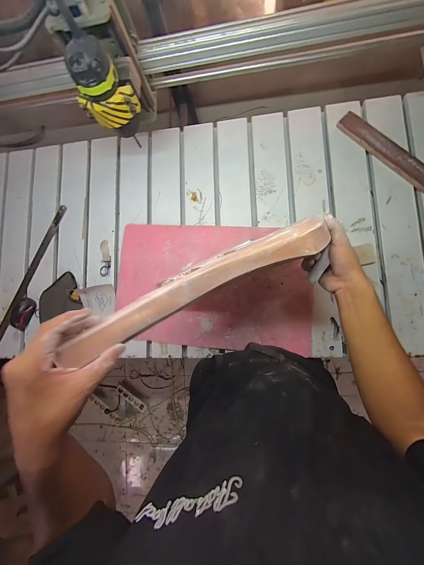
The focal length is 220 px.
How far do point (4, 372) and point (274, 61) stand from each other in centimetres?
88.3

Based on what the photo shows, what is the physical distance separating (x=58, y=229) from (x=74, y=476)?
0.680 metres

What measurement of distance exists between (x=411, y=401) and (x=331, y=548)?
252 mm

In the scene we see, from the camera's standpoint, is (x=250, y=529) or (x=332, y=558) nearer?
(x=332, y=558)

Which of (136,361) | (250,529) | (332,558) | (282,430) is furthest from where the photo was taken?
(136,361)

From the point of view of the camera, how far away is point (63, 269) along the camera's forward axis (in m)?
0.701

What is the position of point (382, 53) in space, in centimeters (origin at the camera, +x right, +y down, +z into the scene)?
(52.4, -70.3, 68.9)

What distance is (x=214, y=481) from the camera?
0.219 m

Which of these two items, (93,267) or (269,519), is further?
(93,267)

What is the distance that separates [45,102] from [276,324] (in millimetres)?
1114

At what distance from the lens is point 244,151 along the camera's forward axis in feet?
2.165

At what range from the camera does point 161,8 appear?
50.7cm

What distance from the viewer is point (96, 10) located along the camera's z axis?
1.277 feet

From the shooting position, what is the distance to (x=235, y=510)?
7.63 inches

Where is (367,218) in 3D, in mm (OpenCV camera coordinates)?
(404, -167, 585)

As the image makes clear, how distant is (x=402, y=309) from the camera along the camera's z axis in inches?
21.69

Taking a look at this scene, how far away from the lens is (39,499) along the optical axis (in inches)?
9.42

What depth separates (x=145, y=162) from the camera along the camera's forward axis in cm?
69.6

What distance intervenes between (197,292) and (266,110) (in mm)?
884

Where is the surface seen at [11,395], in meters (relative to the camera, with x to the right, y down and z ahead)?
(-0.198, 0.112, 0.221)

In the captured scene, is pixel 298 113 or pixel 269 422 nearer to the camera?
pixel 269 422

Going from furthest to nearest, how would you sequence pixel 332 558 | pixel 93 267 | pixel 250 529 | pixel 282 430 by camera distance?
pixel 93 267
pixel 282 430
pixel 250 529
pixel 332 558

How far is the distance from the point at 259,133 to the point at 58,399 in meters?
0.761
